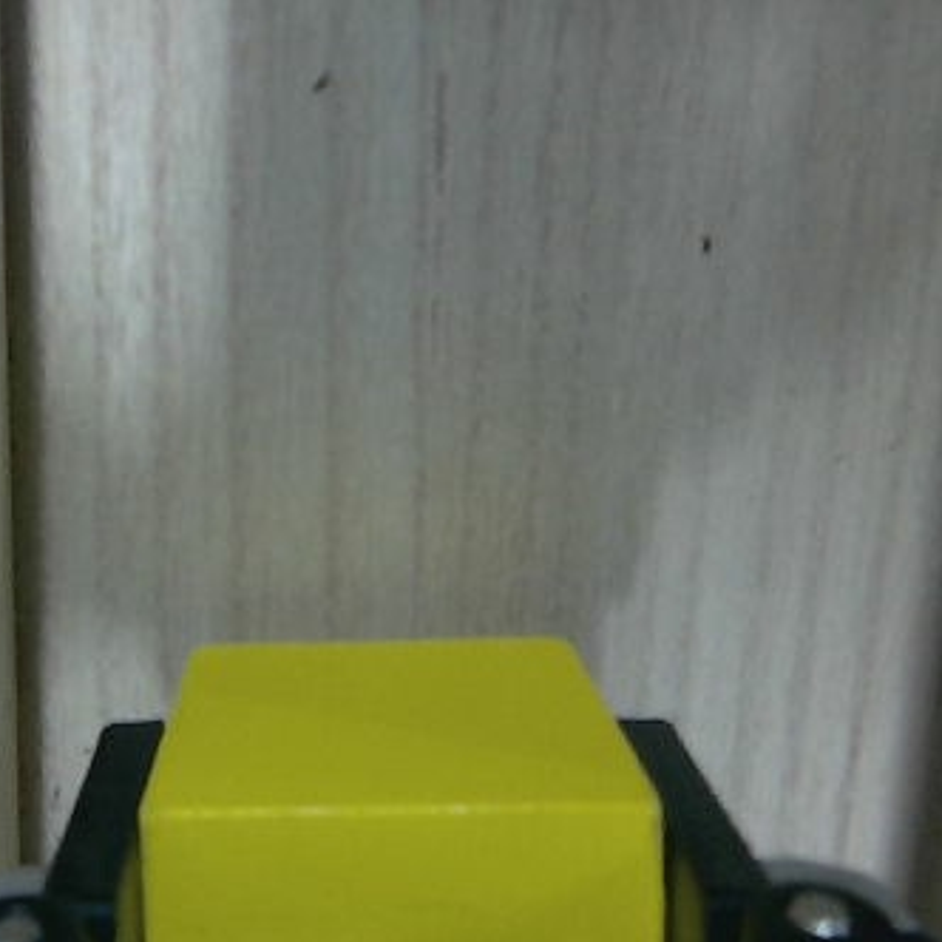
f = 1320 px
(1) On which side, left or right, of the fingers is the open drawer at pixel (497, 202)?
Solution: right
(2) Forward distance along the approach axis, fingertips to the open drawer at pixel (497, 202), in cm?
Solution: 2
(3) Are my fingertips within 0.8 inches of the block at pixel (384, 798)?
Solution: no
